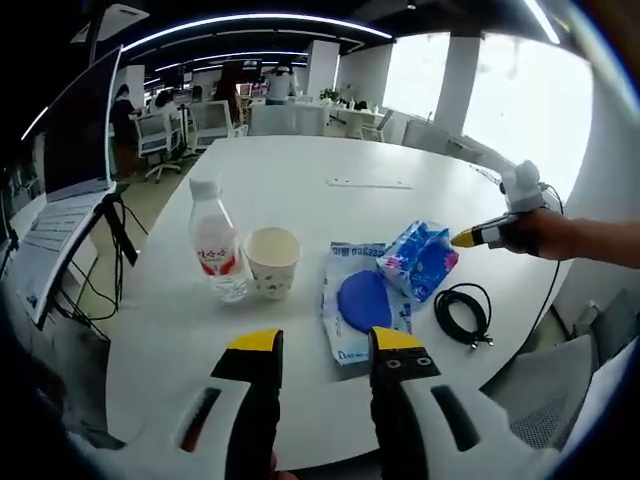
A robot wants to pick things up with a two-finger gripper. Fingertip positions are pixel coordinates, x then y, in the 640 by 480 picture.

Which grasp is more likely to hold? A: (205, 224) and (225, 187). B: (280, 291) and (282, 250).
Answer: A

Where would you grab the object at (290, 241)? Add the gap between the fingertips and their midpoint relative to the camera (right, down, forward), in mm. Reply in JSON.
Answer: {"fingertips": [[180, 211], [236, 205]], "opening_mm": 60, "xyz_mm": [-115, -29, 180]}

